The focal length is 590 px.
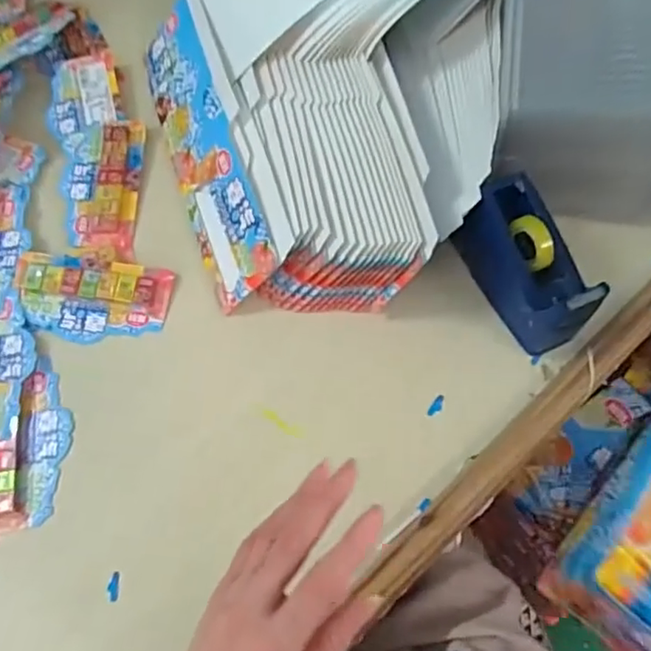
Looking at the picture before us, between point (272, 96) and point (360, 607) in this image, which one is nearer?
point (360, 607)

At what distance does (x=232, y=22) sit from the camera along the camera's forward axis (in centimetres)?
57.1

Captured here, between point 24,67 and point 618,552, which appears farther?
point 24,67

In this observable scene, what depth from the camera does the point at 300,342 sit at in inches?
20.15

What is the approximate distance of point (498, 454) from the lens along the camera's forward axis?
0.467m

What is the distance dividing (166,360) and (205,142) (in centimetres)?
21.2

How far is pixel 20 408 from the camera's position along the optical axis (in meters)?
0.503

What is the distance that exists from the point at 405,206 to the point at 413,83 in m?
0.151

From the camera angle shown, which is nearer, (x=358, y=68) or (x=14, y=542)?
(x=14, y=542)

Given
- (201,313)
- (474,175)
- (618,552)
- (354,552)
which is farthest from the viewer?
(201,313)

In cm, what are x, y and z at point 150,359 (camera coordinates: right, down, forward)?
(-15.5, 3.0, 52.1)

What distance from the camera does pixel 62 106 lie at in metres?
0.623

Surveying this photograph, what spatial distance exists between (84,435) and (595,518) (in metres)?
0.434

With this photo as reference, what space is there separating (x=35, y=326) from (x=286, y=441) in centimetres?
25.3

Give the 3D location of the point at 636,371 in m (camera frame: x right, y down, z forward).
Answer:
(0.372, 0.055, 0.704)

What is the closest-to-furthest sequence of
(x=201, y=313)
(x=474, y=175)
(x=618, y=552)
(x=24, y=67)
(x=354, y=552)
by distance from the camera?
(x=354, y=552) < (x=618, y=552) < (x=474, y=175) < (x=201, y=313) < (x=24, y=67)

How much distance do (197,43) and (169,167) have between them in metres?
0.125

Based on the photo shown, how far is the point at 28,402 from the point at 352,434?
279 mm

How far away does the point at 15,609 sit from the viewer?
44.9 centimetres

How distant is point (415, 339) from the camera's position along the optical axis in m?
0.521

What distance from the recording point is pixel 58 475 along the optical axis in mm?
486

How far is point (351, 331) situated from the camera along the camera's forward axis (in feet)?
1.705

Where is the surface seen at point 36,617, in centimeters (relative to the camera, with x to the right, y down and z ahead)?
(-21.8, 22.1, 44.5)
